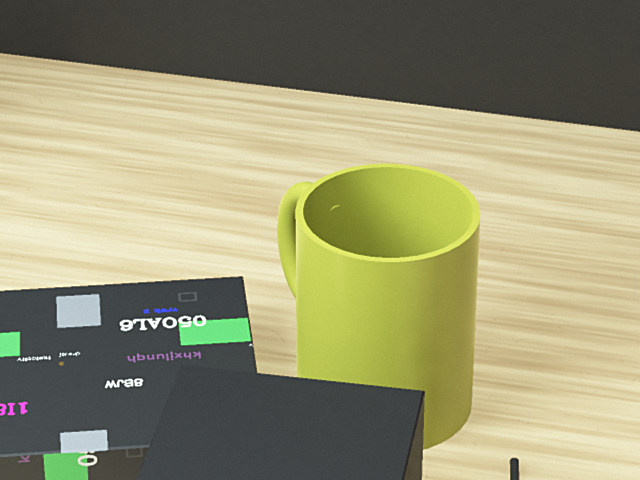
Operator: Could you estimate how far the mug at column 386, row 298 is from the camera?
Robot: 983 millimetres
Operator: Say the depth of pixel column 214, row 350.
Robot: 1045 millimetres
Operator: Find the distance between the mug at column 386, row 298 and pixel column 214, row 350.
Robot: 100 millimetres
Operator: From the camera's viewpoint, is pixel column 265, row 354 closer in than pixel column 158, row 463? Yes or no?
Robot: No
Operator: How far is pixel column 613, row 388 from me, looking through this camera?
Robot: 1068 millimetres
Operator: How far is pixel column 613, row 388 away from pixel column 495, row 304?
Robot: 83 millimetres
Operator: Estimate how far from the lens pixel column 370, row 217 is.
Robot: 1050 millimetres
